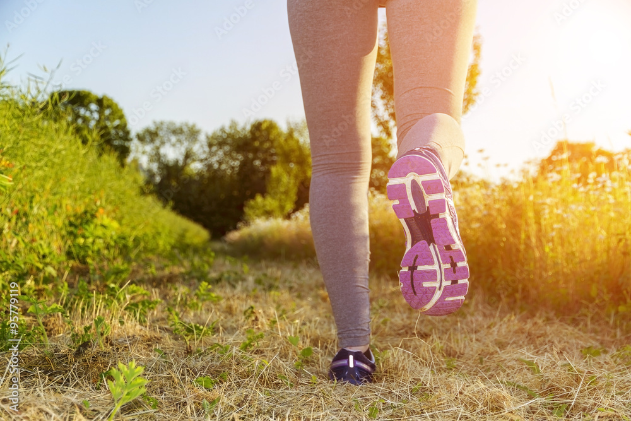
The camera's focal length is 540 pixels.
The true width of the dark sneaker at (x=428, y=233) is 0.09m.
The physical length of the dark sneaker at (x=428, y=233) comes to roughly 0.27m.
The estimated depth of the dark sneaker at (x=428, y=233) from the camera is 0.87m.
The small green plant at (x=188, y=327) sits 1.15m from the camera.
